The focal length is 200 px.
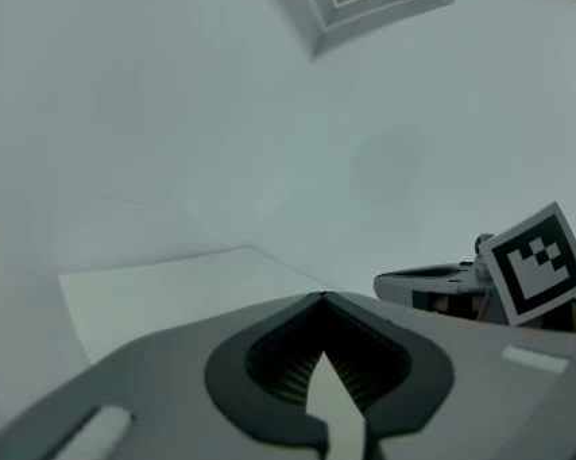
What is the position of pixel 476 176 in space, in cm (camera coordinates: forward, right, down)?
(43.8, 56.6, -14.8)

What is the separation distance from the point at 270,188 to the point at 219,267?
1.151 ft

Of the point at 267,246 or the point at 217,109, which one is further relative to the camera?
the point at 267,246

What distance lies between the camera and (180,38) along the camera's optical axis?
0.964ft

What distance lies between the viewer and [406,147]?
1.756 feet

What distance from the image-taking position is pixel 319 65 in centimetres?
64.9

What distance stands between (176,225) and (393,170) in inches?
25.26

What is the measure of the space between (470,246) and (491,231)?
0.085m

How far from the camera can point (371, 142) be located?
587 mm

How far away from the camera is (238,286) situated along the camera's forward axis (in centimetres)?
52.3

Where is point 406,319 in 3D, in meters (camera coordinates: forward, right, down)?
(0.076, 0.049, 0.040)

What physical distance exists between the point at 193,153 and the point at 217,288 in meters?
0.325

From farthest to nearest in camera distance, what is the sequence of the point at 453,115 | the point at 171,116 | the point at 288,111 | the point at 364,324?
the point at 288,111
the point at 453,115
the point at 171,116
the point at 364,324

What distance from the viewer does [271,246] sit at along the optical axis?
790mm

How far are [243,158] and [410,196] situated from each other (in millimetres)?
536

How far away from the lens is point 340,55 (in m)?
0.604

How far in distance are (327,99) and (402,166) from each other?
1.240 ft

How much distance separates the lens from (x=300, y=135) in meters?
0.704

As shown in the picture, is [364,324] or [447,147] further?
[447,147]

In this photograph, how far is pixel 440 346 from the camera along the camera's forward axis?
0.055 meters

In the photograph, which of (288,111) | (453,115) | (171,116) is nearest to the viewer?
(171,116)

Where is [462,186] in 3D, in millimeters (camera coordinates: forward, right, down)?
(466, 521, -117)

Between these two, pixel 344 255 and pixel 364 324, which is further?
pixel 344 255
